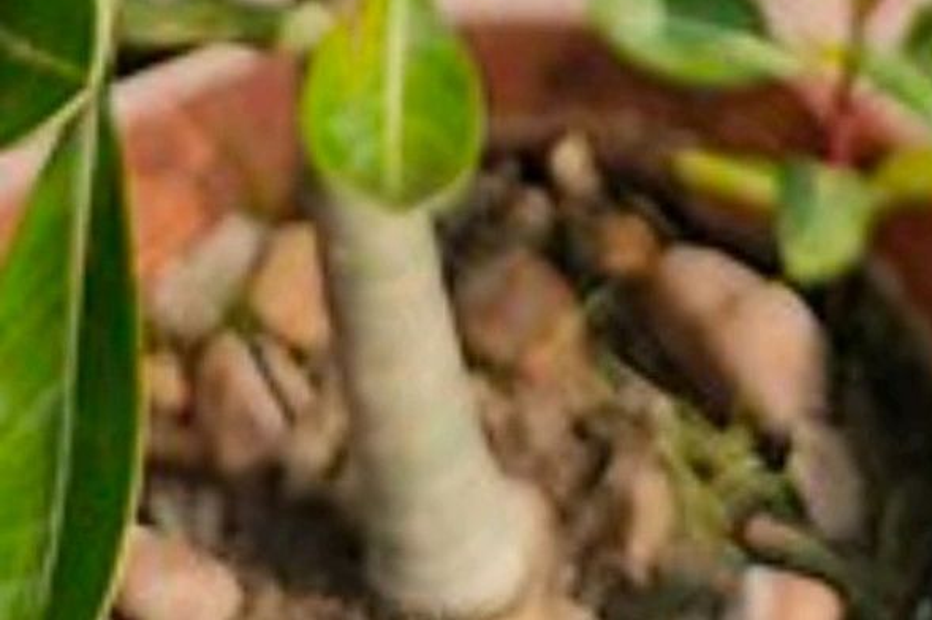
(1) The small pebble at (739, 337): how long (centimeters)? Leave out the unit.
Solution: 3.7
